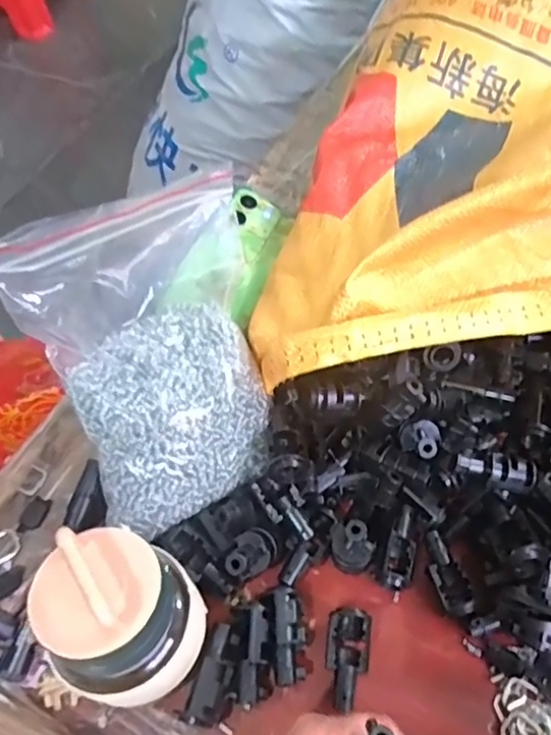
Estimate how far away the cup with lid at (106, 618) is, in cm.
30.9
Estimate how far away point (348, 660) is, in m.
0.350
